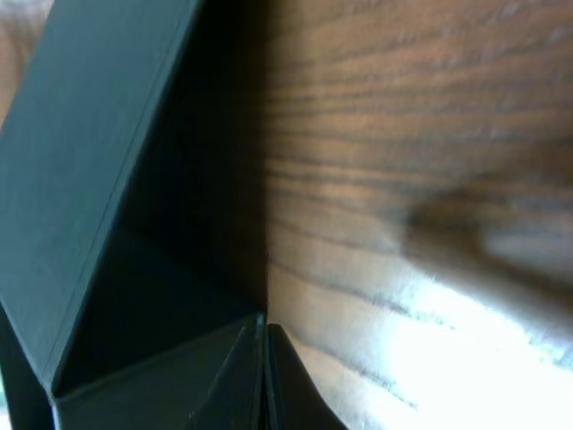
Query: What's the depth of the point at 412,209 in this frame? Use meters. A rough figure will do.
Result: The depth is 0.11m.
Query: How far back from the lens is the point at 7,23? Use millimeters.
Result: Approximately 397mm.
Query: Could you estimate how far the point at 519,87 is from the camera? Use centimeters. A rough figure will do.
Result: 8cm or so.
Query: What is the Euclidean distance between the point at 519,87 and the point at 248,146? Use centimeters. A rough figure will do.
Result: Approximately 9cm.
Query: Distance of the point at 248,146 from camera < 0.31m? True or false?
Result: True.
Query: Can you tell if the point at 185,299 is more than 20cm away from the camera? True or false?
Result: False.
